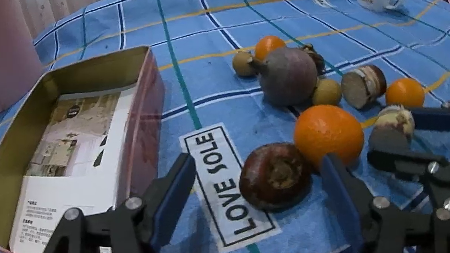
Question: How do the dark brown mangosteen and the open pink tin compare, which is closer to the camera?
A. the open pink tin B. the dark brown mangosteen
Answer: B. the dark brown mangosteen

Question: The blue checked tablecloth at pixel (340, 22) or the large orange, farther from camera?
A. the blue checked tablecloth B. the large orange
Answer: A. the blue checked tablecloth

Question: Would you mind estimating how wide the dark brown mangosteen is?
A. 4.1 cm B. 2.4 cm C. 1.4 cm
Answer: A. 4.1 cm

